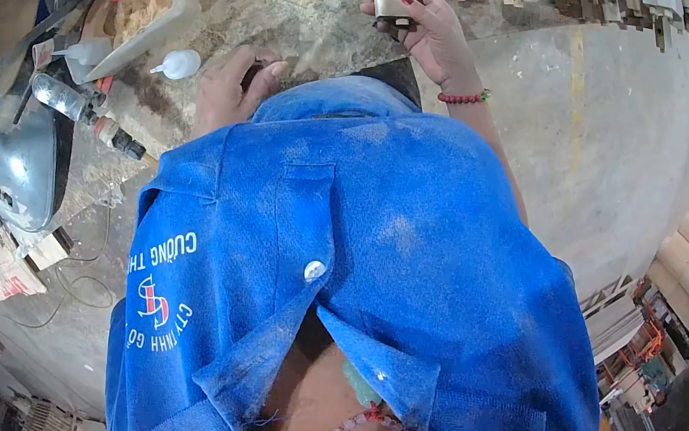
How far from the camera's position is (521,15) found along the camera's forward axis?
12.51 inches

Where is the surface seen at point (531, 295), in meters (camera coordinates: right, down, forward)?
(0.107, 0.045, 0.150)

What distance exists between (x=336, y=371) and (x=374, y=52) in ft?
1.120

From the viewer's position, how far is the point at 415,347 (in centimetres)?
13.5

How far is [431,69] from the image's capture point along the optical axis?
320 mm

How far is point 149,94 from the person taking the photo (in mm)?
327

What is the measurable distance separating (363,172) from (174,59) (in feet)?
0.854

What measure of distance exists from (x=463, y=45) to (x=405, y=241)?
0.847 feet

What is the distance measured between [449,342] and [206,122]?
313mm

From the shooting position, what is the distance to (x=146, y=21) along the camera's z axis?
0.765 ft

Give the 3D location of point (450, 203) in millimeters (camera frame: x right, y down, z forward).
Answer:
(55, -6, 155)

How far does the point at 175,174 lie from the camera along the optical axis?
0.541 ft

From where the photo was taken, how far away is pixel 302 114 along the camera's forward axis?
26.8 centimetres

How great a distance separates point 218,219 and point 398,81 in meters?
0.422

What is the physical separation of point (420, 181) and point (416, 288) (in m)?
0.054

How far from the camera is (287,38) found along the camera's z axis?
1.054 feet

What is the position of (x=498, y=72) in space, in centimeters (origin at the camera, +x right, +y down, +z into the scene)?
(74.5, -68.5, 124.6)

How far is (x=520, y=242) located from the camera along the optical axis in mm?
156
